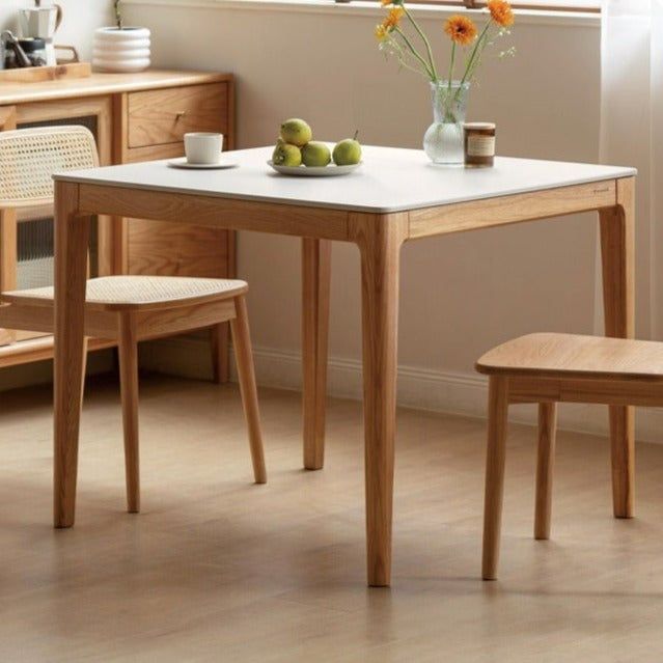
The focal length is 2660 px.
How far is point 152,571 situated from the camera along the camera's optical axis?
4.71 metres

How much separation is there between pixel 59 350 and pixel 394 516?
0.76 meters

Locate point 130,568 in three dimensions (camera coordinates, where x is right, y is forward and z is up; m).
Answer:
(-0.36, 4.74, -0.42)

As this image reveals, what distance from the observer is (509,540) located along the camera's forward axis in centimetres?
503

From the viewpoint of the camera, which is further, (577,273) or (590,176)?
(577,273)

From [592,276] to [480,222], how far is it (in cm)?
174

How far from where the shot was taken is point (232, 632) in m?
4.22

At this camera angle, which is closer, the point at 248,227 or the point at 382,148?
the point at 248,227

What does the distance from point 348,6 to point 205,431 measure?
3.89 feet

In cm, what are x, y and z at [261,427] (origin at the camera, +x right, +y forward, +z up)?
(-17, 650, -24)

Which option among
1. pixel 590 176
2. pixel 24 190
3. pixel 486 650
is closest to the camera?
pixel 486 650

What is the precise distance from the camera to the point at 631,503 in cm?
528

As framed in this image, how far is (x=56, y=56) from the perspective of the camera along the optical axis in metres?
7.17

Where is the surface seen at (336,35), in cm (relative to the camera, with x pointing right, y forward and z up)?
(1, 685, 76)

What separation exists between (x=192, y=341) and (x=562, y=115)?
4.97ft

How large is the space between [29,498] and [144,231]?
158 centimetres

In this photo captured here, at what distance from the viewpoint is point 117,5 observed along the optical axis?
7.41 metres

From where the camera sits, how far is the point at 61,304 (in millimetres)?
5020

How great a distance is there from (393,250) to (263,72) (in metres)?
2.74

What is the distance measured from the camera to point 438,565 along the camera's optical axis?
4782 mm

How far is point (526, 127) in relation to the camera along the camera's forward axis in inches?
254

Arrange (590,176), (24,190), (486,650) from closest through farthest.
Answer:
(486,650) < (590,176) < (24,190)

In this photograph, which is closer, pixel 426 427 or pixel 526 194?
pixel 526 194
